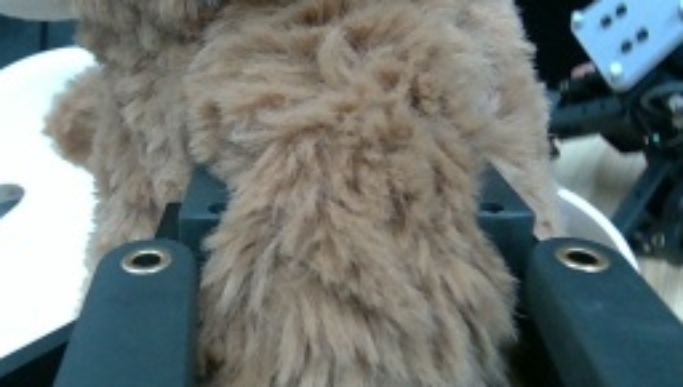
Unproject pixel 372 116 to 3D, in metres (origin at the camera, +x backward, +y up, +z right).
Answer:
(-0.082, 0.011, 0.004)

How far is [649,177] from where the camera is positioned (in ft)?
0.93

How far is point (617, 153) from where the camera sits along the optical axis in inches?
15.25

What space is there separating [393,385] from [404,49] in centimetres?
4.8

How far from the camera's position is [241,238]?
7.7cm

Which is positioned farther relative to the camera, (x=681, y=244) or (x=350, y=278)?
(x=681, y=244)

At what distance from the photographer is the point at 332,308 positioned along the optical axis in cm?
7.3

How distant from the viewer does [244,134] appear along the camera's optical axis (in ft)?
0.28

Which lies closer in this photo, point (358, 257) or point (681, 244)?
point (358, 257)

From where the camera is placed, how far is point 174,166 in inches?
3.87

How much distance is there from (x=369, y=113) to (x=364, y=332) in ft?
0.10

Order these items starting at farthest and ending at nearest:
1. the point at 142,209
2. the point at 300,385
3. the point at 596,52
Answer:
the point at 596,52 → the point at 142,209 → the point at 300,385

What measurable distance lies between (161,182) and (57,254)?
225 millimetres

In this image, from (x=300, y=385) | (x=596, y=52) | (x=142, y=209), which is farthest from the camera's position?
(x=596, y=52)

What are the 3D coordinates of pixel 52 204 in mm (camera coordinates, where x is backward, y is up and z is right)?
(-280, -5, -145)

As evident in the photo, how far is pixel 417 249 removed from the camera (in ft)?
0.25

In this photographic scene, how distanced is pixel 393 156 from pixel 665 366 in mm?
40

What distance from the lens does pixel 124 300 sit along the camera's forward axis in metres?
0.07

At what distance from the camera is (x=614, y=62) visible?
0.842 ft

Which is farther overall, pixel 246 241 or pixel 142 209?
pixel 142 209

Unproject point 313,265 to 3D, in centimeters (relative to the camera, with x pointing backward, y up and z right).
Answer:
(-7.4, -0.9, -0.4)
